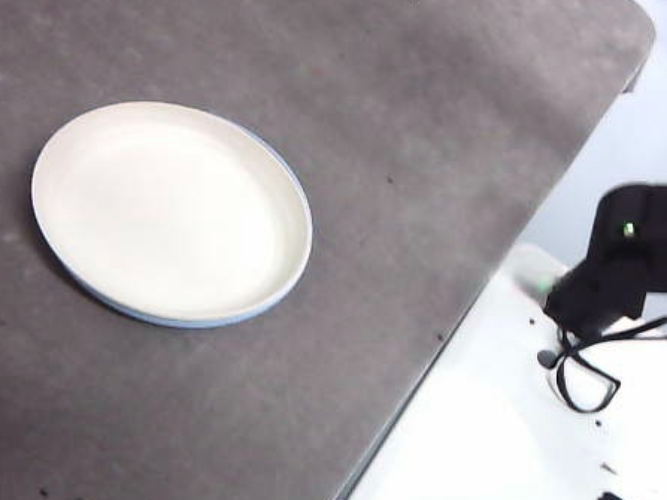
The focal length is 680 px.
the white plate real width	8.0 inches
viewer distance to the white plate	21.0 inches
